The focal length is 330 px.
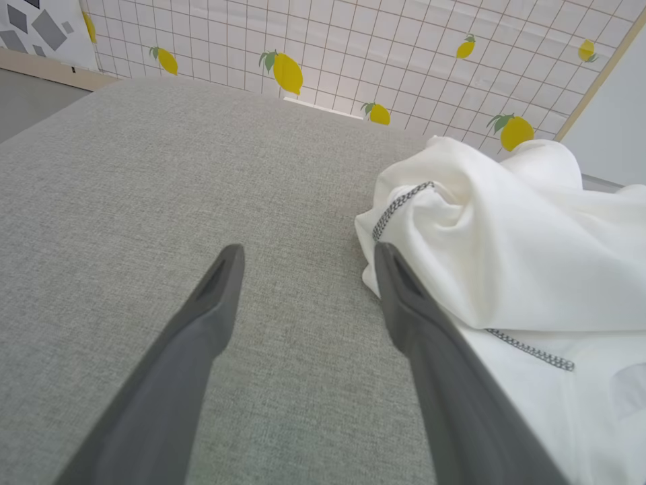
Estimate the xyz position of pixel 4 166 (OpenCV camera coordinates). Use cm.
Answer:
(-23.9, -5.7, 22.1)

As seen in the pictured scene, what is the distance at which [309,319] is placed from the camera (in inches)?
6.88

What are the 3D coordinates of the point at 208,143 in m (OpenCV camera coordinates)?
(-0.096, -0.084, 0.269)

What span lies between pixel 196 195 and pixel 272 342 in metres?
0.119

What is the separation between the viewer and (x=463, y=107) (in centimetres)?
78.5

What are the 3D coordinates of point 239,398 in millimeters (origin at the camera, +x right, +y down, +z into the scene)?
(-37, 68, 144)

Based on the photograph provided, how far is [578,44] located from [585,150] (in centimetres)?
40.2

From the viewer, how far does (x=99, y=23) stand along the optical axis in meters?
0.772

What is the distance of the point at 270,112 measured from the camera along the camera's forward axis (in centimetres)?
33.9

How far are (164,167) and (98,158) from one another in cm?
5.3

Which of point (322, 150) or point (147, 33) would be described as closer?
point (322, 150)

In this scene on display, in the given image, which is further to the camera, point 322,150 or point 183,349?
point 322,150

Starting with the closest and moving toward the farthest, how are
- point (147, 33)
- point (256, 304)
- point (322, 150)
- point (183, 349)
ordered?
point (183, 349), point (256, 304), point (322, 150), point (147, 33)

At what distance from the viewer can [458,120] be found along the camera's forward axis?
2.653ft

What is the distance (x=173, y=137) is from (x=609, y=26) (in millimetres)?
835

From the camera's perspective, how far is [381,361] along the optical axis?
167 mm

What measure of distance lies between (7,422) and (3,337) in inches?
1.63

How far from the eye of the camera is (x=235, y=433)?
0.443ft

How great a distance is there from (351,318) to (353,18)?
0.735 meters

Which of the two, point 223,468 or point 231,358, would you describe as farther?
point 231,358

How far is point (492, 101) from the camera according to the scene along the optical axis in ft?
2.516

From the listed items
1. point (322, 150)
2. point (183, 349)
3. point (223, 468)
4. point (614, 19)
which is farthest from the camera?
point (614, 19)

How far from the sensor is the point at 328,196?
246 millimetres
